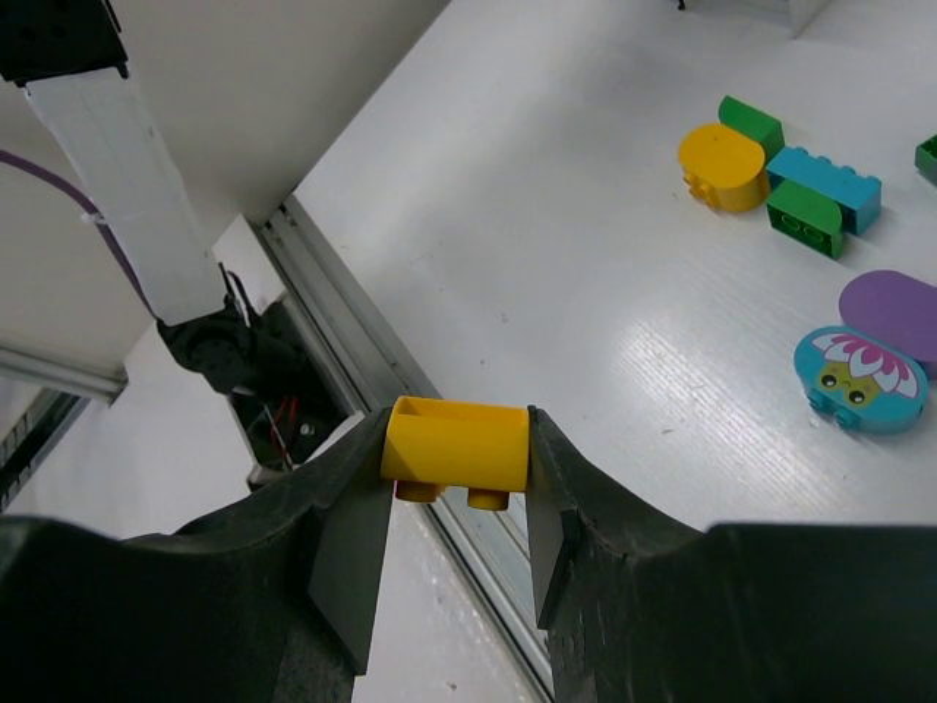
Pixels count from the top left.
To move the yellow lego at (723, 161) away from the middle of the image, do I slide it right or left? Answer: Right
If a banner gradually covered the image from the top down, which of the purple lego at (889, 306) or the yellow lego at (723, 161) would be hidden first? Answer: The yellow lego
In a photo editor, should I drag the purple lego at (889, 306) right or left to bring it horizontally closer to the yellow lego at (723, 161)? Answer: Left
